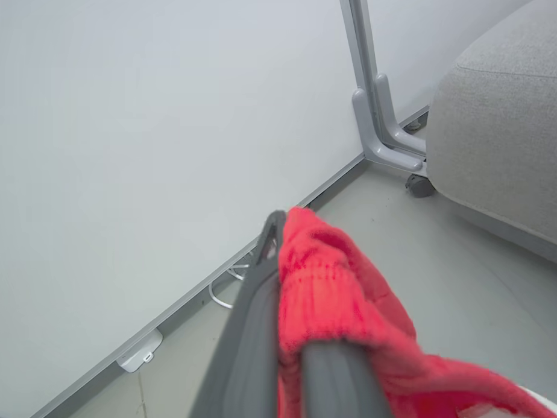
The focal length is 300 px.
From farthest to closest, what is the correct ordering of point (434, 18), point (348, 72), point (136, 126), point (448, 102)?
point (434, 18)
point (348, 72)
point (136, 126)
point (448, 102)

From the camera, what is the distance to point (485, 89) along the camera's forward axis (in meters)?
0.357

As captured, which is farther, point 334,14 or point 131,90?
point 334,14

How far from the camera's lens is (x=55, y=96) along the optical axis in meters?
0.393

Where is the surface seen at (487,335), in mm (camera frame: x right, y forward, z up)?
(322, 435, -196)

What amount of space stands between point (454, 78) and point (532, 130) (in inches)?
5.35

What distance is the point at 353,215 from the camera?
725 mm

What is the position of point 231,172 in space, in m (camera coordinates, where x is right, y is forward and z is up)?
(-0.089, 0.574, 0.071)

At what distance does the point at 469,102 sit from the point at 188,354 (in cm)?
67.0

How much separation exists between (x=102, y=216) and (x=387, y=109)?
2.187ft

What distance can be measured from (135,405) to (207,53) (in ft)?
2.151

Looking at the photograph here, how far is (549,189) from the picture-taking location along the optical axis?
336 millimetres

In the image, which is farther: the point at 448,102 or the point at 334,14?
the point at 334,14

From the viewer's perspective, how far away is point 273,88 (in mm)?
551

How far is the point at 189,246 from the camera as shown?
0.590m

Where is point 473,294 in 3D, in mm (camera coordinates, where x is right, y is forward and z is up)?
(334, 485, -147)

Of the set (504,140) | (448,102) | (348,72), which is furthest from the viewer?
(348,72)

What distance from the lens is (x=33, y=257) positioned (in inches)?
17.91

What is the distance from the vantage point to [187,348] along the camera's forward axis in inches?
24.75

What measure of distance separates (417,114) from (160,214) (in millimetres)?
720

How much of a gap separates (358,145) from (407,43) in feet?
0.894

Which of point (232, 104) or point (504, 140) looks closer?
point (504, 140)

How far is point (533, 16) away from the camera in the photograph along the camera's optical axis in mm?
367
